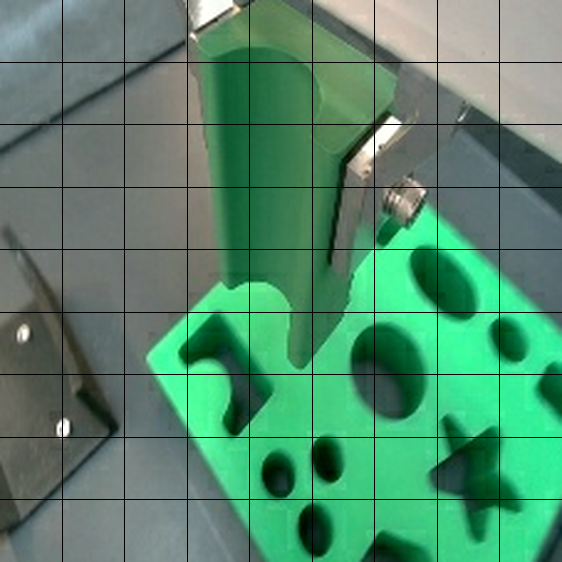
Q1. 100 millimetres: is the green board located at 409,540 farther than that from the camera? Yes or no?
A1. Yes

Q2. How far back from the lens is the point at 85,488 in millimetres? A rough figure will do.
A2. Around 275 millimetres

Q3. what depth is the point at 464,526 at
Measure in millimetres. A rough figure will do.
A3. Around 236 millimetres

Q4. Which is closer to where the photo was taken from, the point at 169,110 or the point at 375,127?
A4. The point at 375,127

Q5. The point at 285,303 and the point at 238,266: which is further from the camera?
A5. The point at 285,303

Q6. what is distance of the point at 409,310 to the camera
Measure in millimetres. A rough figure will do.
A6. Around 290 millimetres

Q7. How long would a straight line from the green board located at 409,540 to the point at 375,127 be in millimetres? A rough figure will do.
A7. Around 197 millimetres

